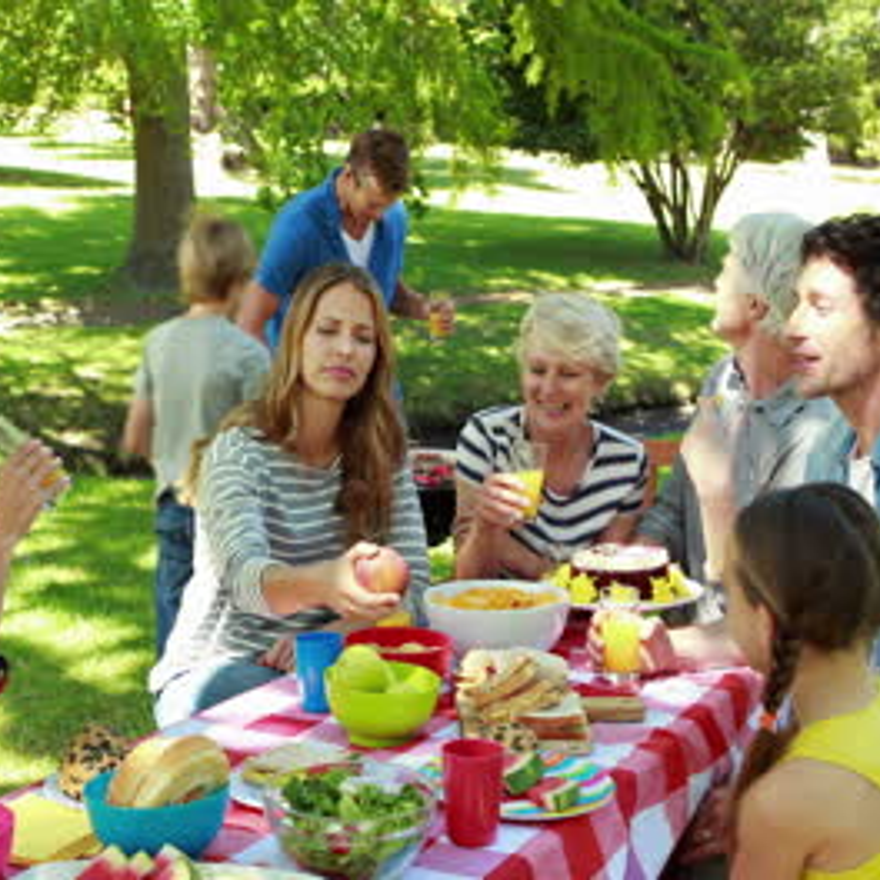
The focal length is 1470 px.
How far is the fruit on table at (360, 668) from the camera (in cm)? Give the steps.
Opposite edges: (328, 676), (393, 676)
Physical size ≈ 12.0 cm
Size in the image = 393 − 328 = 65 px
Depth = focal length × physical size / size in the image = 1470 × 12.0 / 65 = 271.4 cm
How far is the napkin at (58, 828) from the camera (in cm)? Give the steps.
Opposite edges: (11, 843), (98, 843)
Physical size ≈ 13.2 cm
Size in the image = 98 − 11 = 87 px
Depth = focal length × physical size / size in the image = 1470 × 13.2 / 87 = 223.0 cm
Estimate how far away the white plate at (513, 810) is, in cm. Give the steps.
Opposite edges: (428, 781), (615, 781)
Physical size ≈ 30.5 cm
Size in the image = 615 − 428 = 187 px
Depth = focal length × physical size / size in the image = 1470 × 30.5 / 187 = 239.8 cm
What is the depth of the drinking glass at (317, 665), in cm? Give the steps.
Opposite edges: (318, 630), (318, 713)
Physical size ≈ 15.9 cm
Size in the image = 713 − 630 = 83 px
Depth = focal length × physical size / size in the image = 1470 × 15.9 / 83 = 281.6 cm
